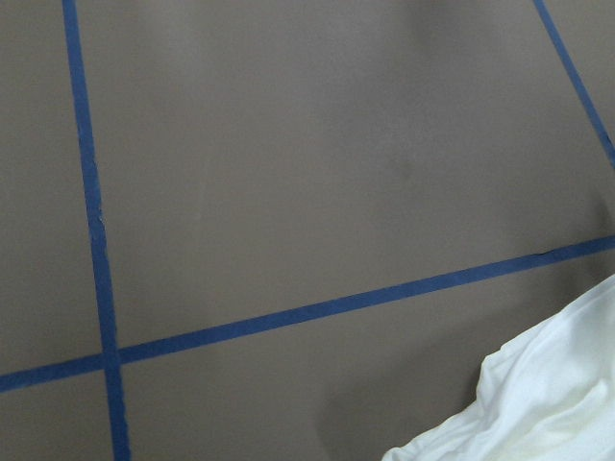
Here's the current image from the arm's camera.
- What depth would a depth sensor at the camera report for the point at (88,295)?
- 28.1cm
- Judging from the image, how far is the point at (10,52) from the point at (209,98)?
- 14.9cm
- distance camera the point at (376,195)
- 32.4cm
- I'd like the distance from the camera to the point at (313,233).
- 31.0cm
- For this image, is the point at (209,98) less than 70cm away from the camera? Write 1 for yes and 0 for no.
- 1
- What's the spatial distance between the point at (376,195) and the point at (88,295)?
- 20.3cm
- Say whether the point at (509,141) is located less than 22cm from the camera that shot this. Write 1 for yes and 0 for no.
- 0
